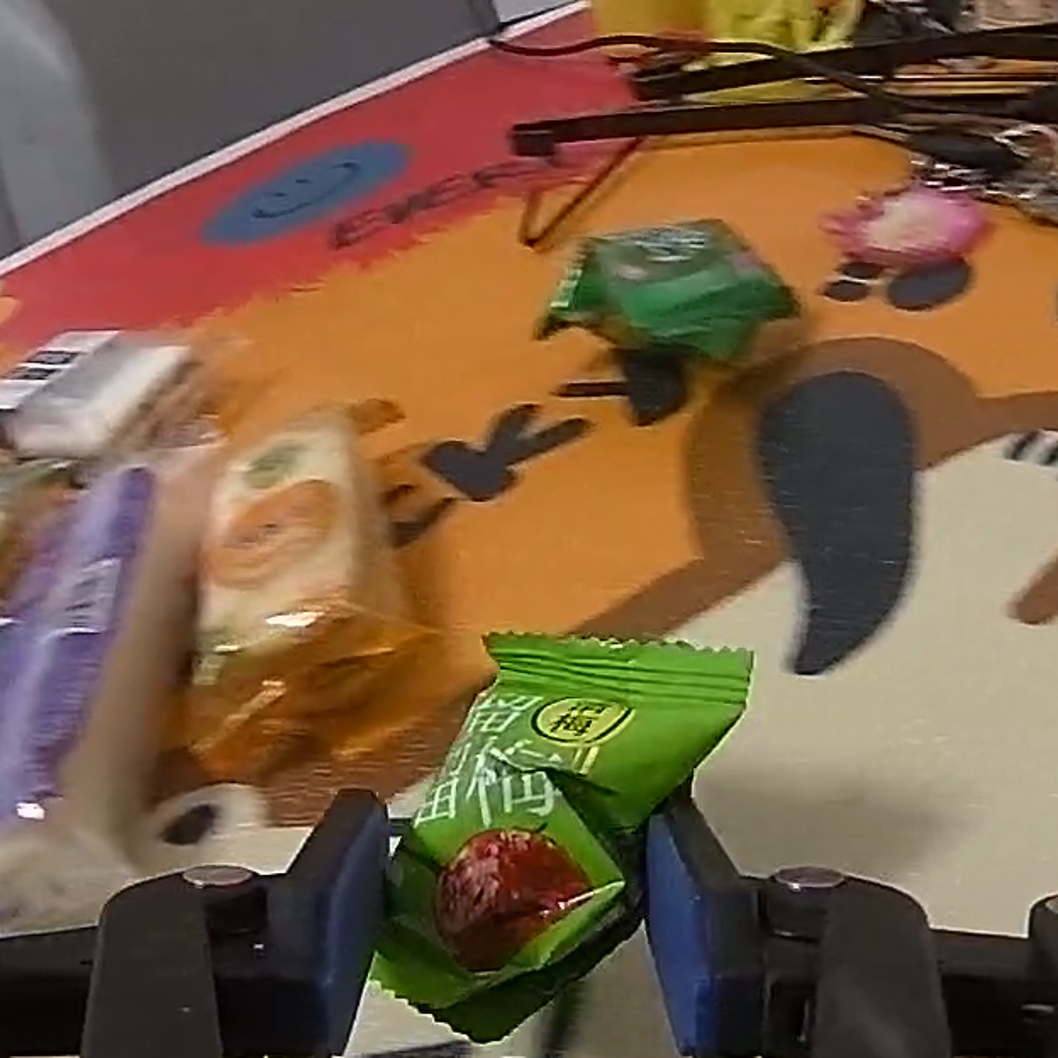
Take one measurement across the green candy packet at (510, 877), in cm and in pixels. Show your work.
True size ≈ 4.9 cm
Opposite edges: (438, 1022), (629, 642)
Size in the image = √((629 − 438)² + (1022 − 642)²) = 425 px
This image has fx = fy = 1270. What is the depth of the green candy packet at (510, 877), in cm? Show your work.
Depth = focal length × true size / size in the image = 1270 × 4.9 / 425 = 14.6 cm
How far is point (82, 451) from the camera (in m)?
0.348
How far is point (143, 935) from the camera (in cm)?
8.8
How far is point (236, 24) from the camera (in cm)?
191.1
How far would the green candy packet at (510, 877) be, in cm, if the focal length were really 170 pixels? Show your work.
Depth = focal length × true size / size in the image = 170 × 4.9 / 425 = 2.0 cm
